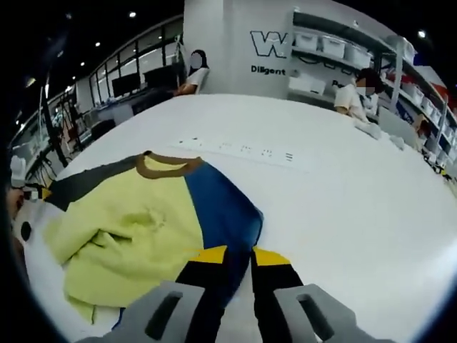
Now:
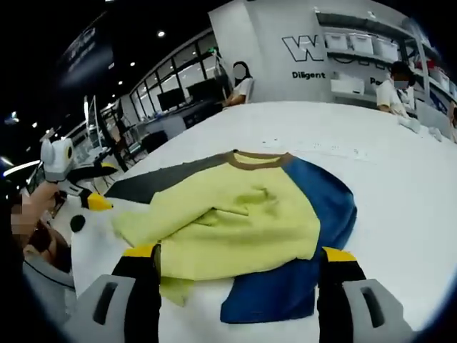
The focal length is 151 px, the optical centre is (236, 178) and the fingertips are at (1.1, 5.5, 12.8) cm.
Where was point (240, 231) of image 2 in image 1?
[119, 261]
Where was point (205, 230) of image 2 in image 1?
[95, 253]
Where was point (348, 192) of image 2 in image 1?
[254, 216]
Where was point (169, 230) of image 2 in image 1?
[72, 249]
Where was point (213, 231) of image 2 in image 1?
[99, 258]
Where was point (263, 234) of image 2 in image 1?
[138, 266]
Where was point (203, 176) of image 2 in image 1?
[110, 184]
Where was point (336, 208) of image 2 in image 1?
[232, 239]
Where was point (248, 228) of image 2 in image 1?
[125, 257]
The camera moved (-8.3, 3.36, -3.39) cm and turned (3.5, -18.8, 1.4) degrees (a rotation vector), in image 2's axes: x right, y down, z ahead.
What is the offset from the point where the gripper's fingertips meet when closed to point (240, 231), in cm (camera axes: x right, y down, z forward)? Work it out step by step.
Match in image 1: (119, 261)
Lens distortion: too large to triangulate
Depth by eye: about 15.7 cm
Right of the camera: about 0.4 cm
Down from the camera: about 5.8 cm
Offset = (right, down, depth) - fingertips = (0.4, 5.8, 15.7) - (1.1, 5.5, 12.8) = (-0.7, 0.3, 2.9) cm
Between the fingers? no
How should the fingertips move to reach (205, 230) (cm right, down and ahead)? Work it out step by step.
Match in image 1: (95, 253)
Lens distortion: too large to triangulate
Depth by eye: about 17.5 cm
Right of the camera: about -3.9 cm
Down from the camera: about 6.3 cm
Offset = (right, down, depth) - fingertips = (-3.9, 6.3, 17.5) - (1.1, 5.5, 12.8) = (-5.0, 0.8, 4.7) cm
Between the fingers? no
